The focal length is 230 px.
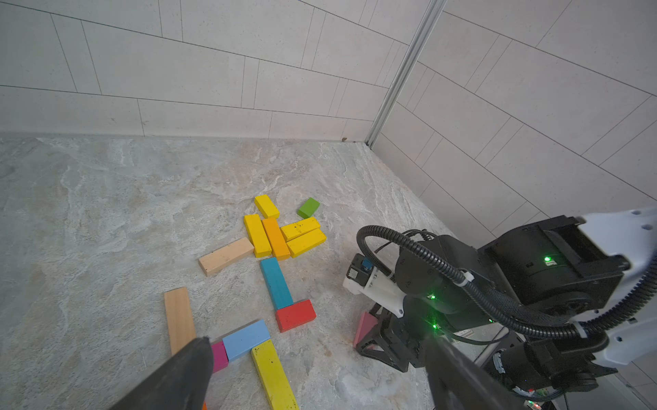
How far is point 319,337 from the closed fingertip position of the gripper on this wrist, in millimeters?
286

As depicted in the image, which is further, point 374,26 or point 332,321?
point 374,26

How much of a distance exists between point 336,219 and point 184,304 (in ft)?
1.11

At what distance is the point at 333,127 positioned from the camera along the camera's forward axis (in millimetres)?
826

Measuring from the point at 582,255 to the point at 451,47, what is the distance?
0.73 metres

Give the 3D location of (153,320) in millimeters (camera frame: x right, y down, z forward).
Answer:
(-215, 128, 299)

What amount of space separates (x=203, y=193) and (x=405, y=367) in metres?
0.45

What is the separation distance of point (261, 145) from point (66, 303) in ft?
1.61

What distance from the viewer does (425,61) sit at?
2.478 ft

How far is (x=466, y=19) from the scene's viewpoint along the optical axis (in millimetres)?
651

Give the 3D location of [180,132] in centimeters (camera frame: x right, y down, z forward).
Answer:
(-34.9, -19.7, 57.9)

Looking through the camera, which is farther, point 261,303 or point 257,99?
point 257,99

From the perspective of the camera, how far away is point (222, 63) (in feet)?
1.73

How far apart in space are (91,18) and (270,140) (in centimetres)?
39.2

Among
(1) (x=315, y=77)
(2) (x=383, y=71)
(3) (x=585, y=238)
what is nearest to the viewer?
(3) (x=585, y=238)

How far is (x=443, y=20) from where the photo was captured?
69.5 centimetres

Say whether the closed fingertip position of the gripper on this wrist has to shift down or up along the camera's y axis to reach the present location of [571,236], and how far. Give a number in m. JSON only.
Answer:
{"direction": "up", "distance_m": 0.033}

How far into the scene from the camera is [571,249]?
0.20 m

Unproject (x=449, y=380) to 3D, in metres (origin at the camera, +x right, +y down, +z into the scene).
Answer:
(0.042, 0.050, 0.074)

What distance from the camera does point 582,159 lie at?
1.712ft

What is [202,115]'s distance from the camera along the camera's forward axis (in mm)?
578

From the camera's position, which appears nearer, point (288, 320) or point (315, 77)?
point (288, 320)

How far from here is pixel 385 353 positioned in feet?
1.10

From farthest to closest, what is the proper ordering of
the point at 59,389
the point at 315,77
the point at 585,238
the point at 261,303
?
the point at 315,77 → the point at 261,303 → the point at 59,389 → the point at 585,238

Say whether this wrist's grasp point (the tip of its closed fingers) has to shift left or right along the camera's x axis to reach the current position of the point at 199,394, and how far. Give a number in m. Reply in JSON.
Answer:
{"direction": "left", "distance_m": 0.044}

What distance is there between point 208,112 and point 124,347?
0.50 m

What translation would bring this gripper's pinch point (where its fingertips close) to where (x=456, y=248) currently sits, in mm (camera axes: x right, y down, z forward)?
(132, -20, 125)
